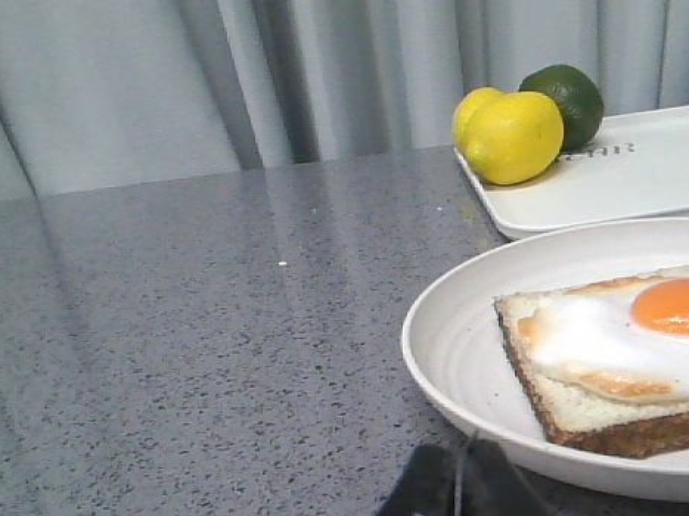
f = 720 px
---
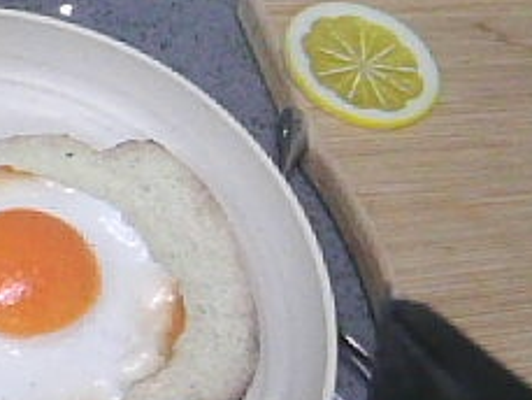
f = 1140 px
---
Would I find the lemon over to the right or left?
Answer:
right
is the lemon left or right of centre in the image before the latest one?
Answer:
right
